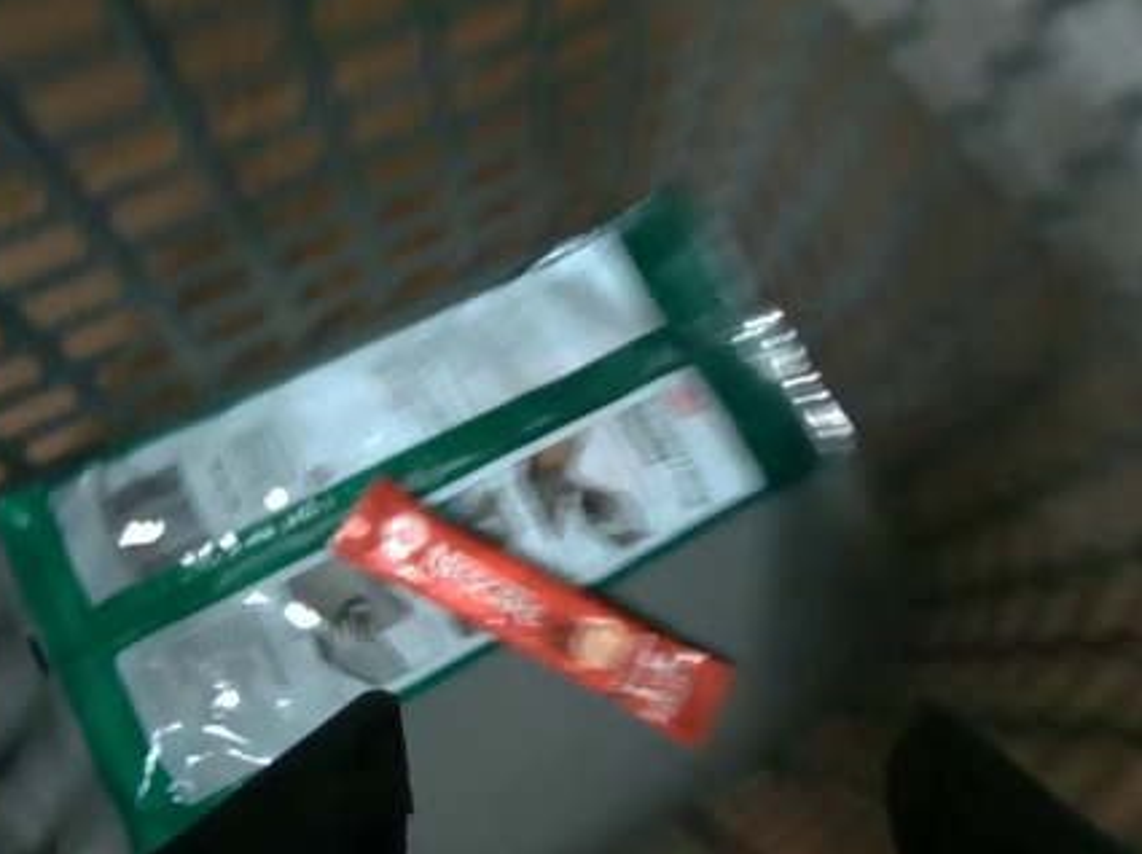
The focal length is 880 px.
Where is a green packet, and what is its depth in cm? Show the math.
Position in the image: (605, 425)
Endpoints: (62, 680), (759, 332)
Size in the image = sqrt((759 - 62)**2 + (680 - 332)**2) = 779 px
Real size ~ 31.1 cm
Depth = focal length * real size / size in the image = 880 * 31.1 / 779 = 35.1 cm
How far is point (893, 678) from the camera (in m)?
0.334
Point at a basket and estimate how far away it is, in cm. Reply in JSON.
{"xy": [162, 165], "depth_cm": 24.9}
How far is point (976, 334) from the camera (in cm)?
29.5
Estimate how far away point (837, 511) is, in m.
0.393
